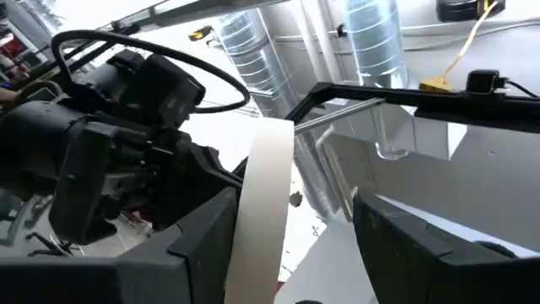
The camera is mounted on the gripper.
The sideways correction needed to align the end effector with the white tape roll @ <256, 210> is 16 mm left.
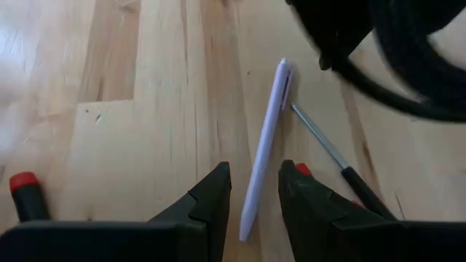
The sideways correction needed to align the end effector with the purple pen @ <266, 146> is 12 mm right.
